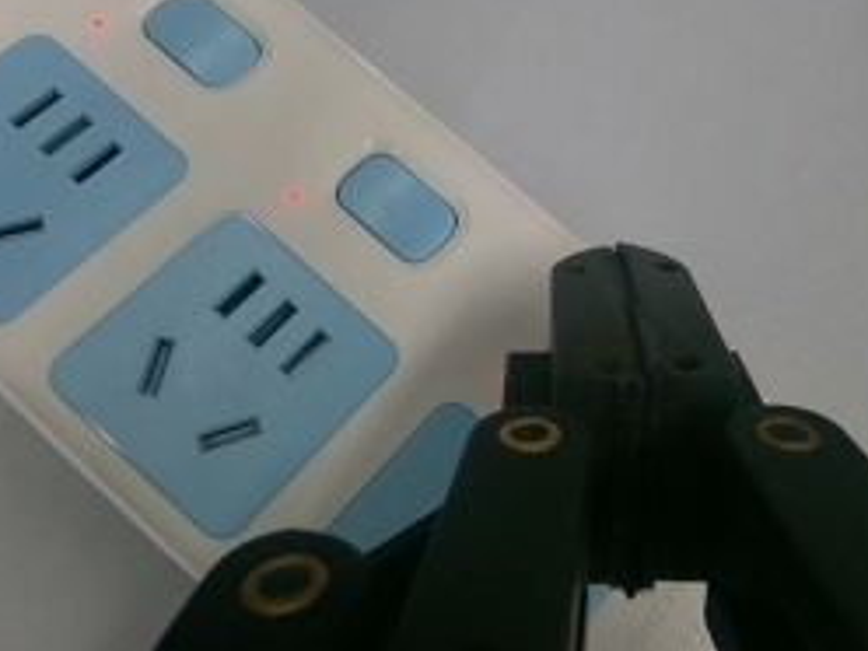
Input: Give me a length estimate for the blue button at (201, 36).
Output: 17 mm.
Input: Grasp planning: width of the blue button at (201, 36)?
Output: 11 mm.
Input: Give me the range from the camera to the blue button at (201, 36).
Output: 119 mm.
